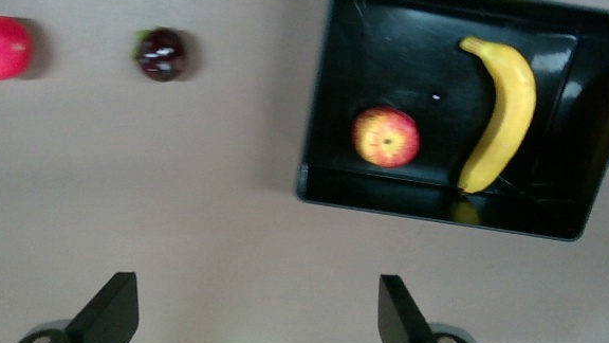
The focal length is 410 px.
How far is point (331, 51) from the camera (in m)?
0.498
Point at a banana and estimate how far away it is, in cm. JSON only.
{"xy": [509, 68], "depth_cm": 46.7}
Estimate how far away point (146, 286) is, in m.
0.597
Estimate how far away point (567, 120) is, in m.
0.498
